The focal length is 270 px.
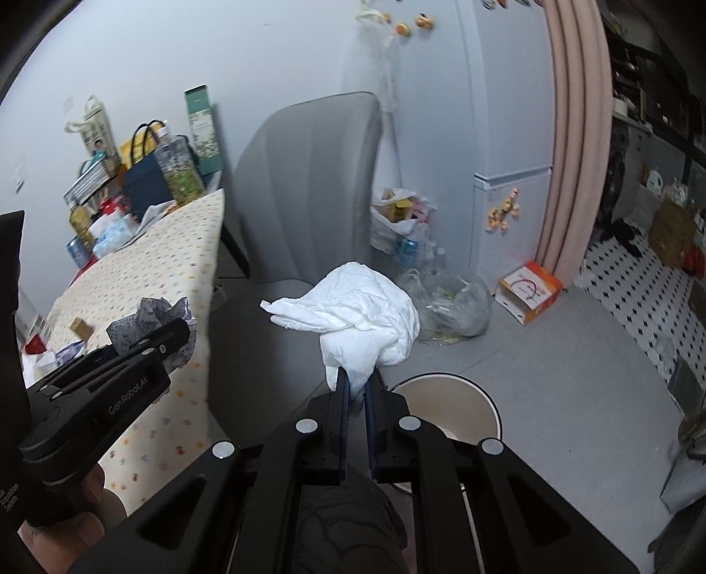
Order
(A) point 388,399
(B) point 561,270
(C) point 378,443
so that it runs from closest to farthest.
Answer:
(C) point 378,443 → (A) point 388,399 → (B) point 561,270

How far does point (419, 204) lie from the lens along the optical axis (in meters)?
1.087

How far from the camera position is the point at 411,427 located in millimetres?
74

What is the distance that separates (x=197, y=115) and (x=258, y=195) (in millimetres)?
503

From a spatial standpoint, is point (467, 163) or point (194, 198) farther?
point (467, 163)

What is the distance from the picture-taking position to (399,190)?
44.30 inches

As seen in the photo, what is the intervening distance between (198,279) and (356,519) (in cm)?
37.1

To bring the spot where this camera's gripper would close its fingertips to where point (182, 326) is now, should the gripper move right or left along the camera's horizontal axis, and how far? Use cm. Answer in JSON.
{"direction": "left", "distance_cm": 11.5}

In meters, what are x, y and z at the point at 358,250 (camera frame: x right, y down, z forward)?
(0.009, -0.081, 0.415)

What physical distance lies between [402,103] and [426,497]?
46.06 inches

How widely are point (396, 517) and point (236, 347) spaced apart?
0.509 metres

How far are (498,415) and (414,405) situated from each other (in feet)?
0.665

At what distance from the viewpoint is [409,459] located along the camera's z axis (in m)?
0.065

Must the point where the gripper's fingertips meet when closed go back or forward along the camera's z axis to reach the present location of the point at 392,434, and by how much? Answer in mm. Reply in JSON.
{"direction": "back", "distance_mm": 54}

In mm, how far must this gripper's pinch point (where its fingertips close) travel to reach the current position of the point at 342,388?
29

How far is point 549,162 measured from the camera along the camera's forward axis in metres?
0.758

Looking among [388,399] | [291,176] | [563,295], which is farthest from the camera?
[563,295]

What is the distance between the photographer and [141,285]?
336 millimetres

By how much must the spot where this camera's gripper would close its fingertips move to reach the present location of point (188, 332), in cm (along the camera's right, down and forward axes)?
(-11.4, -1.6, 3.1)

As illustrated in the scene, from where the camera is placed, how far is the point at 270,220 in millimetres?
662

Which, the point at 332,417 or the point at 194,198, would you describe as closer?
the point at 332,417

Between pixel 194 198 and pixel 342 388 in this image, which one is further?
pixel 194 198

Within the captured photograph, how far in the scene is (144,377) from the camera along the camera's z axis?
85 mm

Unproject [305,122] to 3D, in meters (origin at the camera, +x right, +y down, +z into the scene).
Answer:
(-0.107, -0.403, 0.504)

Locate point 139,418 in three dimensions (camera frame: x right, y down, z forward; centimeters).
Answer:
(-19.3, 10.5, 17.2)

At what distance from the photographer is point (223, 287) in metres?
1.121

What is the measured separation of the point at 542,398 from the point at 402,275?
70.6 centimetres
